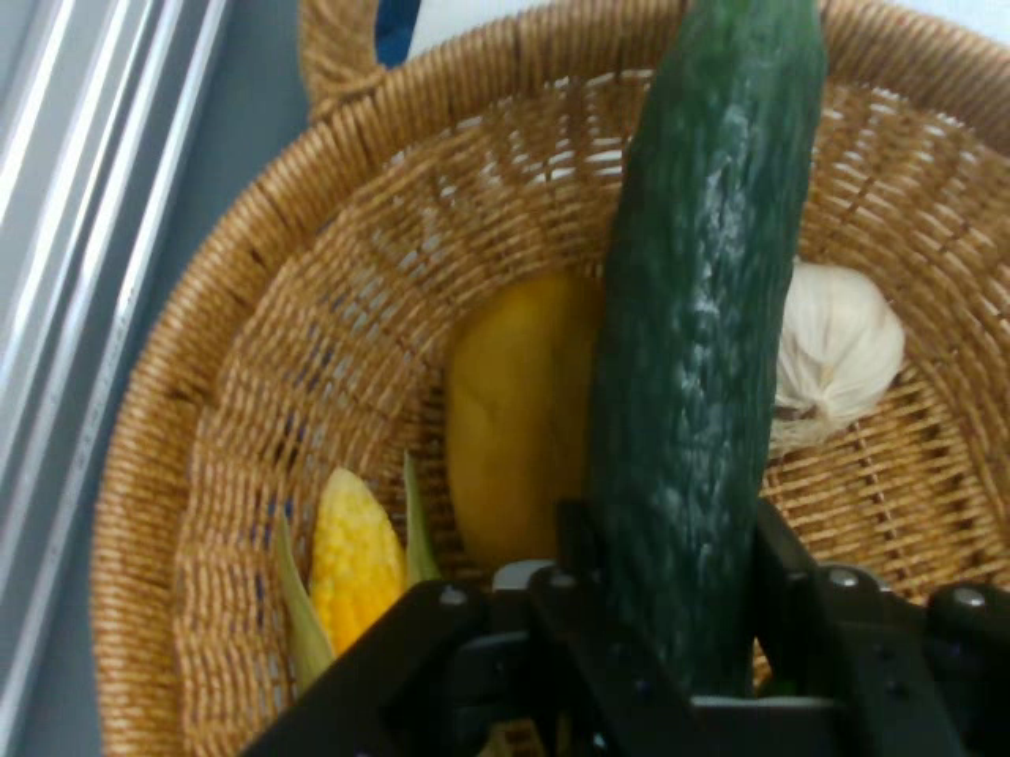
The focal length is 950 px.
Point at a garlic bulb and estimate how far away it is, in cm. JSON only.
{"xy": [843, 335], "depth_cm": 24.7}
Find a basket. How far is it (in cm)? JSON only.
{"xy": [453, 174], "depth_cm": 26.8}
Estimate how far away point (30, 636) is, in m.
0.315
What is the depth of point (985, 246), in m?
0.251
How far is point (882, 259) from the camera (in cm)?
27.1
